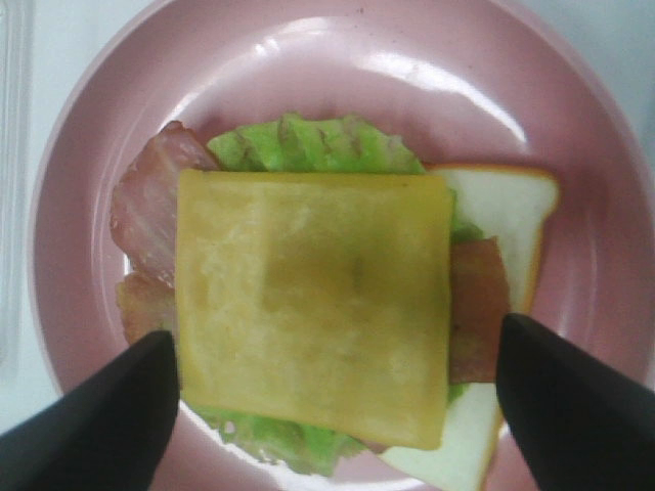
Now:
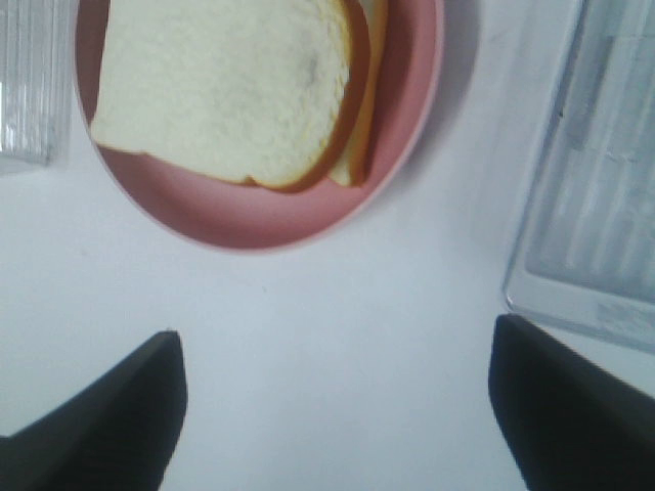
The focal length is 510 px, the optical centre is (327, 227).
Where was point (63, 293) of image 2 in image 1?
out of view
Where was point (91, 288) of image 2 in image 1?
out of view
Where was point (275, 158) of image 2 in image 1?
out of view
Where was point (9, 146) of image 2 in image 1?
out of view
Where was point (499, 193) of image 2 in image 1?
out of view
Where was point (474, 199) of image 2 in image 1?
out of view
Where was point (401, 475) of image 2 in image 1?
out of view
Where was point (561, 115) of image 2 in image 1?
out of view
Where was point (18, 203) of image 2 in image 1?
out of view
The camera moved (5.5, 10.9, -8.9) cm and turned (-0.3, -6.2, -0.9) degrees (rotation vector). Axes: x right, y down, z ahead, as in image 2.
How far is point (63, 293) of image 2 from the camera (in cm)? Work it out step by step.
Same point in image 1: out of view, so can't triangulate
Estimated depth ~ 36.3 cm
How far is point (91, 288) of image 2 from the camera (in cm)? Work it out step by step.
Same point in image 1: out of view, so can't triangulate
Estimated depth ~ 35.3 cm
